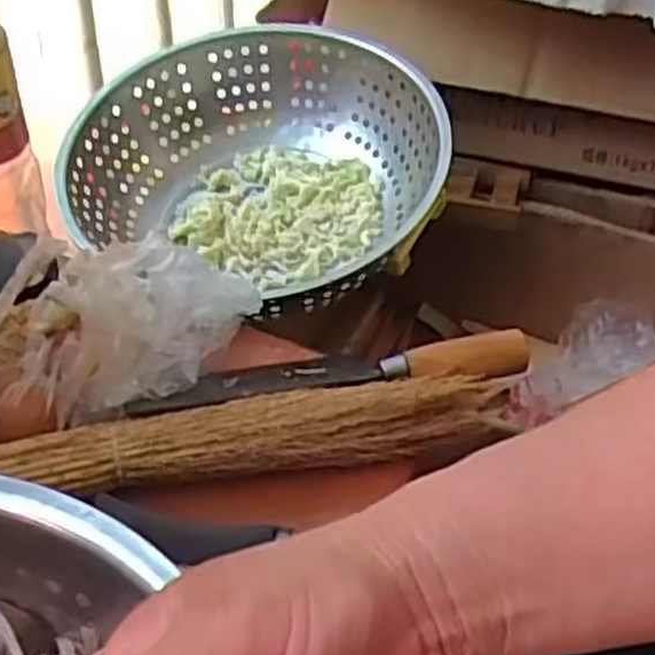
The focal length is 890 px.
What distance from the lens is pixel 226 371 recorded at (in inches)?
25.31

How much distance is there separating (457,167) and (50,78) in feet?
1.340

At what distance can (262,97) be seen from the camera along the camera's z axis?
90.6cm

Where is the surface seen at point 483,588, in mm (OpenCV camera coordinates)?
(45, 75, 252)

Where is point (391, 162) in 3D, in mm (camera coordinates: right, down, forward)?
(59, -154, 851)

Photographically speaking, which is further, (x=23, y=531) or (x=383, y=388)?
(x=383, y=388)

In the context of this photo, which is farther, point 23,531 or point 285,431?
point 285,431

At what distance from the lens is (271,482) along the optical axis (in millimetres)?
575

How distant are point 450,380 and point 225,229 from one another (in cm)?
34.2

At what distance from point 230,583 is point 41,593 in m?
0.248

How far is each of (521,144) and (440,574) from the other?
0.735 meters

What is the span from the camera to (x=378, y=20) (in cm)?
87.8

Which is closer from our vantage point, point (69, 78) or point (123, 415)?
point (123, 415)

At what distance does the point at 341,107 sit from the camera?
88.8 cm

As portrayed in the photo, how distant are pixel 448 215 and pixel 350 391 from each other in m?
0.369

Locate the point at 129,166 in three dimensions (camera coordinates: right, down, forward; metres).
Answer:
(-0.189, -0.153, 0.867)

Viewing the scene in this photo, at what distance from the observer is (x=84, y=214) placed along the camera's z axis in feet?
2.603

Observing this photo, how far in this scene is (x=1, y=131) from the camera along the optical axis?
21.65 inches

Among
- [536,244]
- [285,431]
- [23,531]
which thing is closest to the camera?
[23,531]

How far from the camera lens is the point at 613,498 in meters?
0.266

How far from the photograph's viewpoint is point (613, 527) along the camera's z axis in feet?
0.865

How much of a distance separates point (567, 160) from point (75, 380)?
568 mm

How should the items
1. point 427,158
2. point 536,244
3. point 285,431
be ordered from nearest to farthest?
point 285,431, point 427,158, point 536,244
